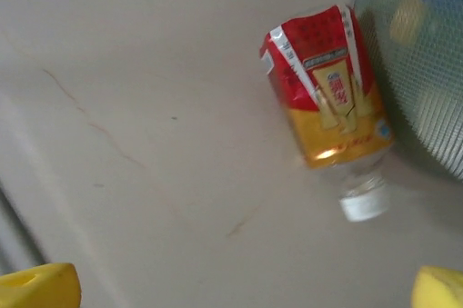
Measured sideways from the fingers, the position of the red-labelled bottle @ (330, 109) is five centimetres to the right.
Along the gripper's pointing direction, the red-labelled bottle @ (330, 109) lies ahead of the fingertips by thirteen centimetres.
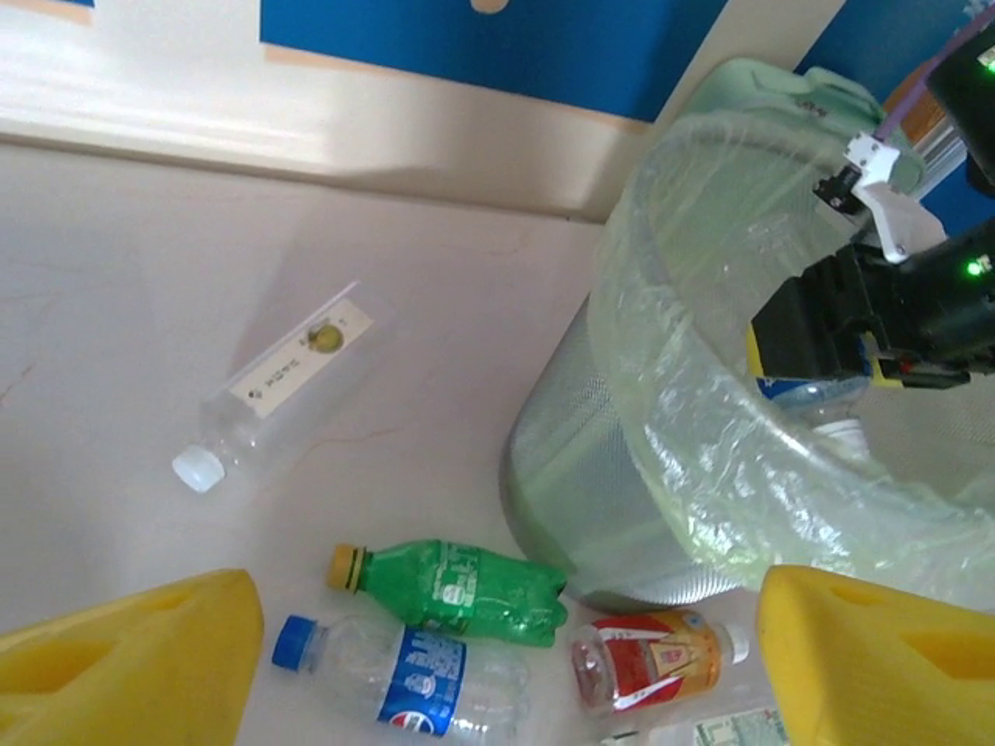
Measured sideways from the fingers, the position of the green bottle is three centimetres to the left.
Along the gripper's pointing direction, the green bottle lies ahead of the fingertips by twenty-three centimetres.
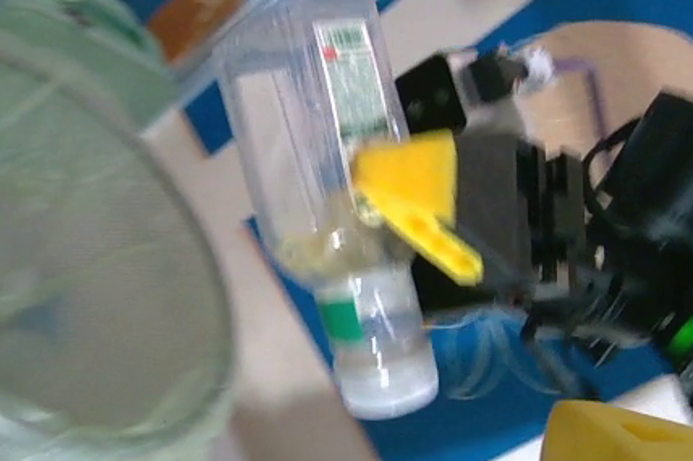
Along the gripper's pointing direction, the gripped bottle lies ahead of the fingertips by fifteen centimetres.
